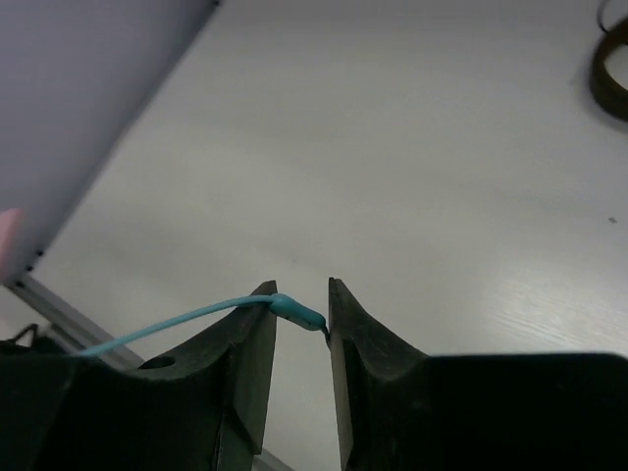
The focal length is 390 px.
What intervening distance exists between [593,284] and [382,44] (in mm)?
417

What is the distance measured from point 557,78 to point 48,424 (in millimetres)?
546

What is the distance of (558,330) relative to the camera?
1.110ft

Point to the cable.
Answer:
(178,322)

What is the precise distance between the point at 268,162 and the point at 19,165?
1.384ft

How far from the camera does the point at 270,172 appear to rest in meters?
0.531

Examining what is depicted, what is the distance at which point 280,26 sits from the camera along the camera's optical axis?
26.11 inches

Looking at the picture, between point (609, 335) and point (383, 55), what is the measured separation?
17.25 inches

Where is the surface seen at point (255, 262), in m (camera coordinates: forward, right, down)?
(0.478, -0.074, 0.030)

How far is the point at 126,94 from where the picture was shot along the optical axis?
2.386ft

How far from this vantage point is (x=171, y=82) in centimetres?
70.7

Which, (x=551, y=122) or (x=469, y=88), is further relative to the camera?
(x=469, y=88)

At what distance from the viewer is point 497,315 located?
0.361 metres

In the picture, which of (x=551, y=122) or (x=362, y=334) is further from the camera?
(x=551, y=122)

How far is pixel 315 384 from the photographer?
393 millimetres

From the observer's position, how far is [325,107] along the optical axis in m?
0.547

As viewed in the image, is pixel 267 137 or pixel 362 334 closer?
pixel 362 334

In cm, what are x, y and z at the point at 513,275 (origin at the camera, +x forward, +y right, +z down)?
(37.0, 19.0, 3.5)
